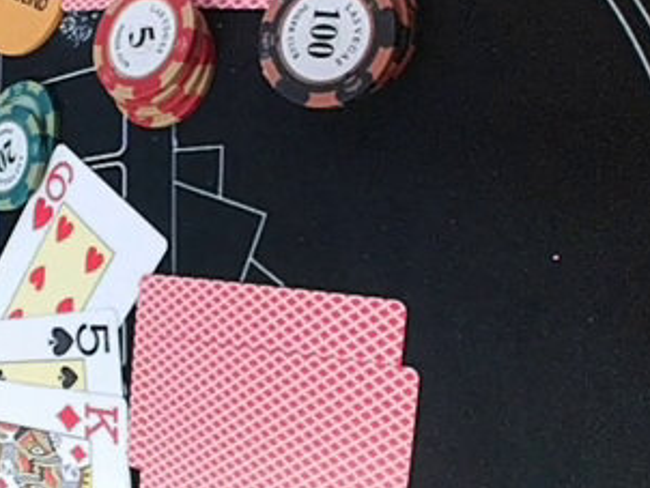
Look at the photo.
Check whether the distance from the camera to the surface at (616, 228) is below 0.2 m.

yes

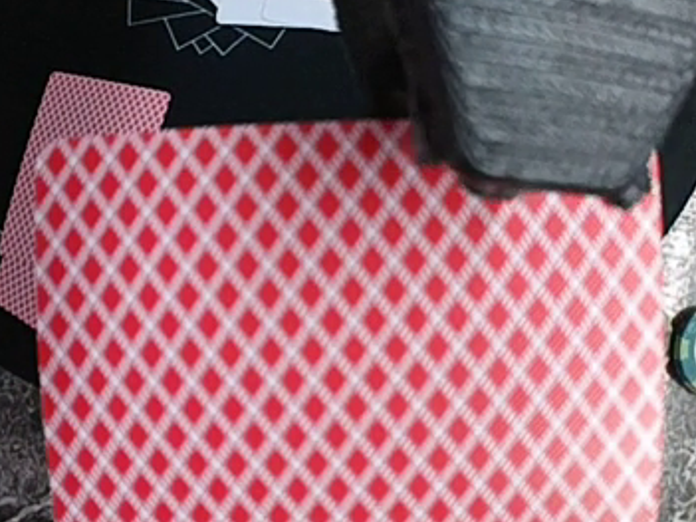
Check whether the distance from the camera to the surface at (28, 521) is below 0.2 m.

no

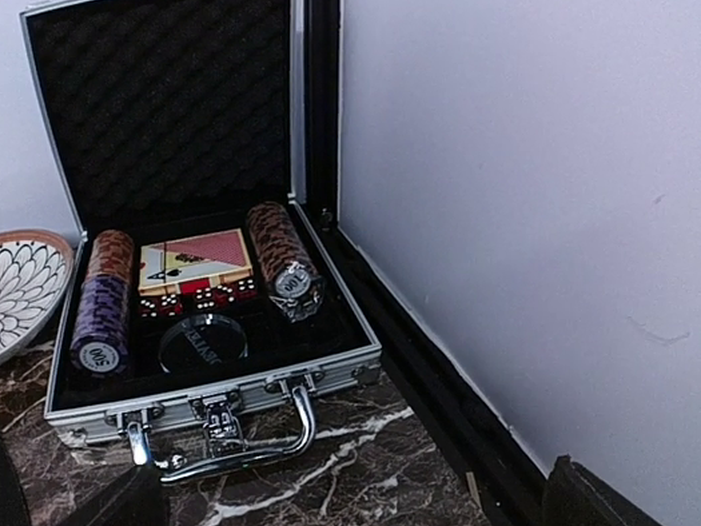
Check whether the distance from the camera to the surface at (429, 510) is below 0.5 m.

yes

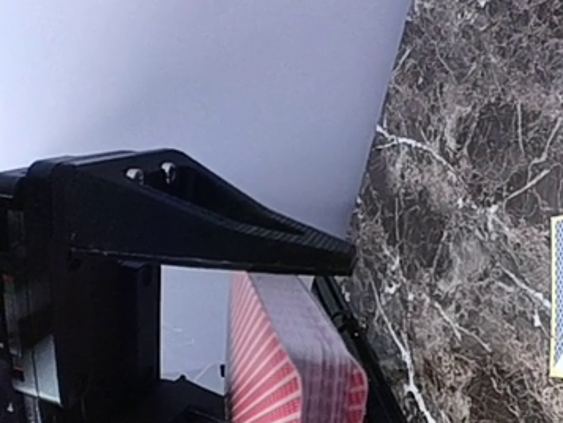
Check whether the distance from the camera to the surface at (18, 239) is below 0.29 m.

yes

